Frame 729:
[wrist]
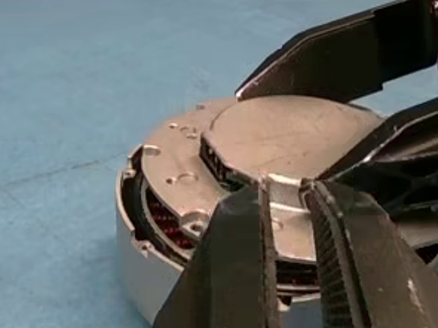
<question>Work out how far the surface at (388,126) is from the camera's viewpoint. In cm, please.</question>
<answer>13.0 cm</answer>
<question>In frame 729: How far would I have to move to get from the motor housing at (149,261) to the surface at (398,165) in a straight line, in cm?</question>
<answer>6.1 cm</answer>
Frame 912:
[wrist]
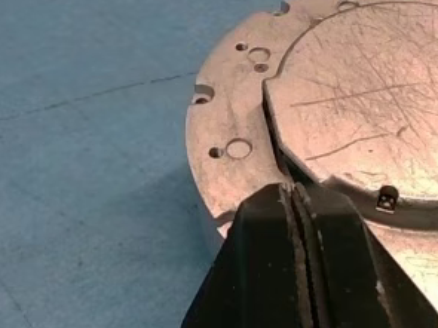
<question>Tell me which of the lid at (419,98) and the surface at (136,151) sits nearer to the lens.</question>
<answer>the lid at (419,98)</answer>
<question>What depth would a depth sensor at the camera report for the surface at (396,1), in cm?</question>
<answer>14.1 cm</answer>
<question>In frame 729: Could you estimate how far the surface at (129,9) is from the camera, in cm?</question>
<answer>37.7 cm</answer>
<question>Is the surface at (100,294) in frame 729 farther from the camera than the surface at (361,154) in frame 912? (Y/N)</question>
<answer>Y</answer>
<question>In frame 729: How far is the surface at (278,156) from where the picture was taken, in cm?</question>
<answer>14.6 cm</answer>
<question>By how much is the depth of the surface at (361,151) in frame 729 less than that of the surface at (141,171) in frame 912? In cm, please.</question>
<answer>2.6 cm</answer>
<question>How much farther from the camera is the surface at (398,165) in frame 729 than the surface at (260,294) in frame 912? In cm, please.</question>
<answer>5.5 cm</answer>
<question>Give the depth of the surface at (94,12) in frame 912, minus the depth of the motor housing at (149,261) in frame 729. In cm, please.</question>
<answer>6.8 cm</answer>
